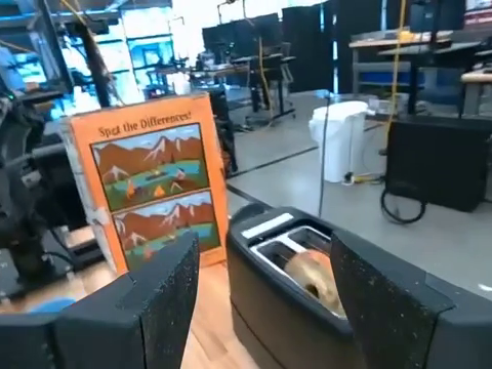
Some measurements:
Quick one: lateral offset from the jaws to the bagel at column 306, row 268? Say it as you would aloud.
Right by two inches.
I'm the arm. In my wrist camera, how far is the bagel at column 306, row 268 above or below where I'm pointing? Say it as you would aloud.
Down by five inches.
